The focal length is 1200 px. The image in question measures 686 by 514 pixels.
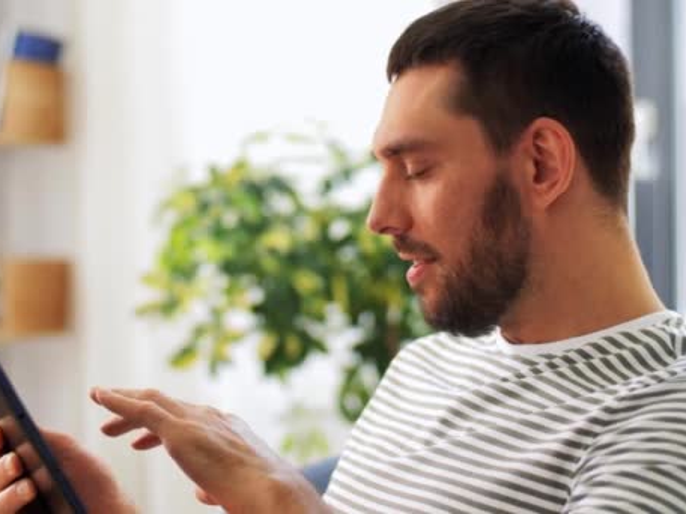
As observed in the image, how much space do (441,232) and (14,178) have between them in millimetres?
2339

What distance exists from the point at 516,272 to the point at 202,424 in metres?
0.36

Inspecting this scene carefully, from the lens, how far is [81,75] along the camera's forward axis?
3095mm

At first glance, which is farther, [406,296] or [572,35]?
[406,296]

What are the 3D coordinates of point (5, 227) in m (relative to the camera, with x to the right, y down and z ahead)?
(-0.94, -0.08, 3.35)

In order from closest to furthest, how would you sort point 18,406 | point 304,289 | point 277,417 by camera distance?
point 18,406 < point 304,289 < point 277,417

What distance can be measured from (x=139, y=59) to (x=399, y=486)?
6.38 ft

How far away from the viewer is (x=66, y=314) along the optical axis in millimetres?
3136

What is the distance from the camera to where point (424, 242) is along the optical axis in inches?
48.6

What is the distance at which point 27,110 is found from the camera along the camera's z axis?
9.84 feet

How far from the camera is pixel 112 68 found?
118 inches

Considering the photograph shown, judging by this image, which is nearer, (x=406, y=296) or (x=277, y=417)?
(x=406, y=296)

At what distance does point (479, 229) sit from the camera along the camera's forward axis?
121 cm

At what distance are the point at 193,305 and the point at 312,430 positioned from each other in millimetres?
476

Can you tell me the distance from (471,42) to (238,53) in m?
1.70

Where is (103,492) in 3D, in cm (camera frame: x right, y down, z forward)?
(-26, 25, 129)

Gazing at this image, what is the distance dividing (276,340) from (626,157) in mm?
1127

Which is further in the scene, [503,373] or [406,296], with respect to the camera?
[406,296]

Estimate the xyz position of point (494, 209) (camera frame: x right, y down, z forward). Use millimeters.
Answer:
(151, -47, 1202)

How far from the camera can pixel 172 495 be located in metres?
2.82

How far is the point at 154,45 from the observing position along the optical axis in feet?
9.57

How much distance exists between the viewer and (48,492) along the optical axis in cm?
117

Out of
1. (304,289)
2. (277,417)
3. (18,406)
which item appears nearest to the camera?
(18,406)
